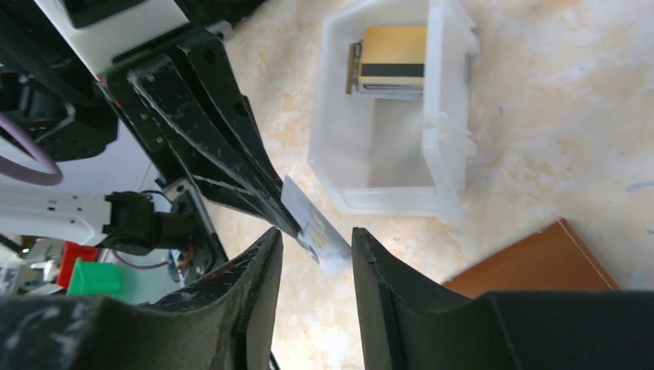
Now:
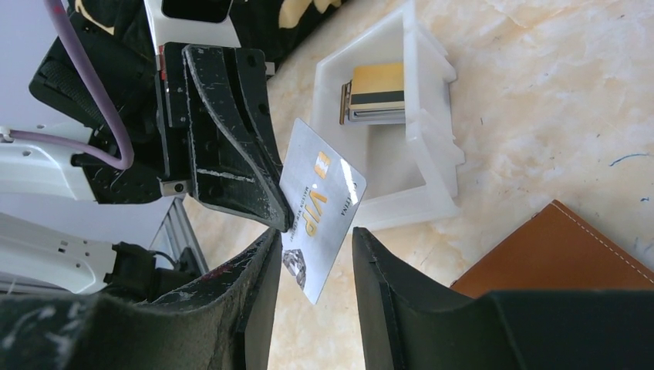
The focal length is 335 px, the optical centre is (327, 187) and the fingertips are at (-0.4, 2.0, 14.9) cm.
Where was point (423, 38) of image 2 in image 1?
[451, 15]
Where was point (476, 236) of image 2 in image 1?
[478, 233]
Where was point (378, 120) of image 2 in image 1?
[388, 94]
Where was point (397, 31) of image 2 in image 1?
out of view
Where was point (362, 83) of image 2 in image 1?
[374, 50]
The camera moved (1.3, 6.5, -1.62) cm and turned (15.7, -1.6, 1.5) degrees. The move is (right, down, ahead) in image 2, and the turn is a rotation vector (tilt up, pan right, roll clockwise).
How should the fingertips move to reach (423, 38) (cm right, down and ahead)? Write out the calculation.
Match in image 1: (451, 15)
Lens distortion: small
With the camera's turn undone = (451, 15) rotated by (-15.7, 1.6, -1.5) degrees = (446, 115)
Disparity in y = 115 - 38 = 77 px
Pixels from centre = 115 - 187 = -72 px
Depth = (focal length * move down - pixels from centre * move ahead) / disparity = (335 * 6.5 - (-72) * (-1.62)) / 77 = (2177.5 - 116.64) / 77 = 2060.86 / 77 = 26.8 cm
Right of the camera = (x - centre x) * depth / focal length = (423 - 327) * 26.8 / 335 = 7.7 cm
Down from the camera = (y - centre y) * depth / focal length = (38 - 187) * 26.8 / 335 = -11.9 cm
Offset = (right, down, depth) - fingertips = (7.7, -11.9, 26.8) - (-0.4, 2.0, 14.9) = (8.1, -13.9, 11.9) cm
Would the fingertips close on that exact spot? no
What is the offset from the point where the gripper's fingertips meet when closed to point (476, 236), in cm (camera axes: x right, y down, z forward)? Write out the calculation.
Match in image 1: (478, 233)
Lens distortion: small
With the camera's turn undone = (478, 233) rotated by (-15.7, 1.6, -1.5) degrees = (505, 330)
Disparity in y = 330 - 236 = 94 px
Pixels from centre = 330 - 187 = 143 px
Depth = (focal length * move down - pixels from centre * move ahead) / disparity = (335 * 6.5 - 143 * (-1.62)) / 94 = (2177.5 - (-231.66)) / 94 = 2409.16 / 94 = 25.6 cm
Right of the camera = (x - centre x) * depth / focal length = (476 - 327) * 25.6 / 335 = 11.4 cm
Down from the camera = (y - centre y) * depth / focal length = (236 - 187) * 25.6 / 335 = 3.7 cm
Offset = (right, down, depth) - fingertips = (11.4, 3.7, 25.6) - (-0.4, 2.0, 14.9) = (11.8, 1.7, 10.7) cm
Would the fingertips close on that exact spot? no
